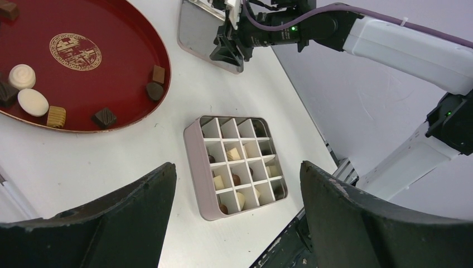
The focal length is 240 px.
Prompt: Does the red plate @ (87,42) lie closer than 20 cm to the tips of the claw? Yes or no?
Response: No.

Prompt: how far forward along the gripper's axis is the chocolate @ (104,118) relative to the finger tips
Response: Looks like 16.8 cm.

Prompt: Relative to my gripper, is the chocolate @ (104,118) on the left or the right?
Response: Left for the chocolate @ (104,118).

